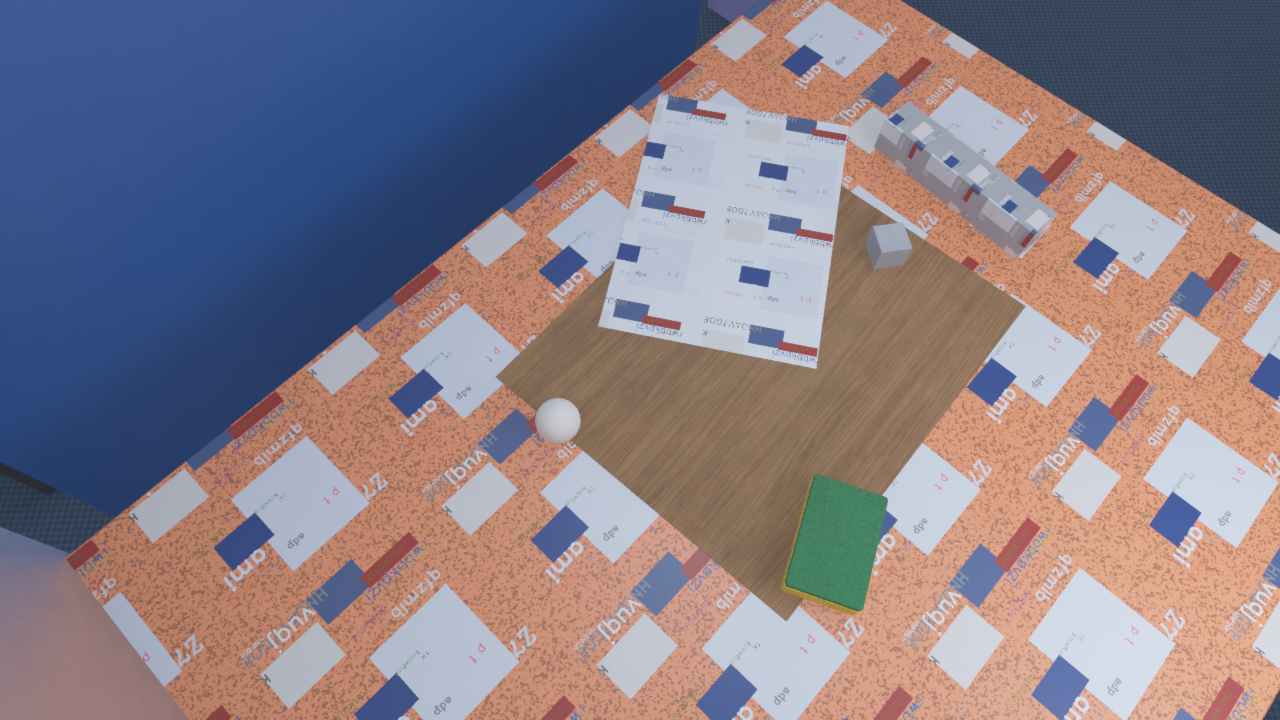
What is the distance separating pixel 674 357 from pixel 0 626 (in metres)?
0.536

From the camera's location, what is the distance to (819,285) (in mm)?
836

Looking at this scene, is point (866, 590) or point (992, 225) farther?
point (992, 225)

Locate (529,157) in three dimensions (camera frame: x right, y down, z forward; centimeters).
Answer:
(-15.7, -28.7, 120.6)

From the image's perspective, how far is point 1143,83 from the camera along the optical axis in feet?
6.953

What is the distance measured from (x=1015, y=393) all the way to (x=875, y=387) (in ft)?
0.428

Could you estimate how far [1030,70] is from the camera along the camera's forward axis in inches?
83.98

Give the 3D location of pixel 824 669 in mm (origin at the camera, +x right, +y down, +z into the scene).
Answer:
(148, 249, 684)

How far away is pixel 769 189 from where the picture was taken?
34.87 inches

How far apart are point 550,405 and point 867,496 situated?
28.1 centimetres

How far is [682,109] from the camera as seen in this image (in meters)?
0.930

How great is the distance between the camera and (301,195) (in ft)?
3.009

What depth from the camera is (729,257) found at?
849 mm

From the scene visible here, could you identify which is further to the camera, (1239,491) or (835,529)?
(1239,491)

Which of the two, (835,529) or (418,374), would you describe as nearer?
(835,529)

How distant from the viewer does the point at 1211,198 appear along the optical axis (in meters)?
0.890

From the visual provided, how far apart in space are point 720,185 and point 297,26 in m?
0.430

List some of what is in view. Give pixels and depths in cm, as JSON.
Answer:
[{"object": "box", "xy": [963, 180], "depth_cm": 84.1}, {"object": "ball", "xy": [557, 420], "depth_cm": 73.1}]
